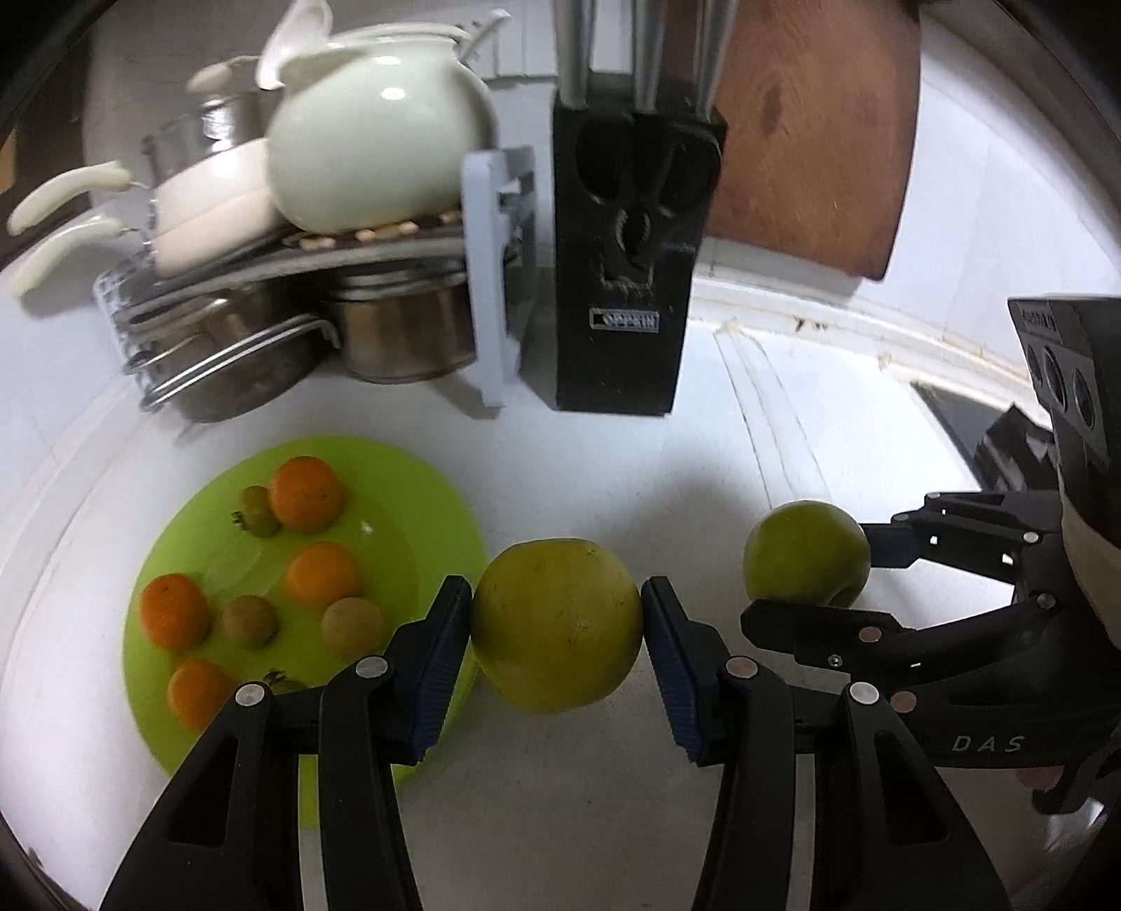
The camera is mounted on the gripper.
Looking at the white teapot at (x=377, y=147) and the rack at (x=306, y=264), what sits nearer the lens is the white teapot.
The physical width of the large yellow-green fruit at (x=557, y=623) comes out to 46 millimeters.
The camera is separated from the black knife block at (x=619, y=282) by 236 millimeters.
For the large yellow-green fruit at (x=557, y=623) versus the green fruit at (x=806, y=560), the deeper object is the green fruit.
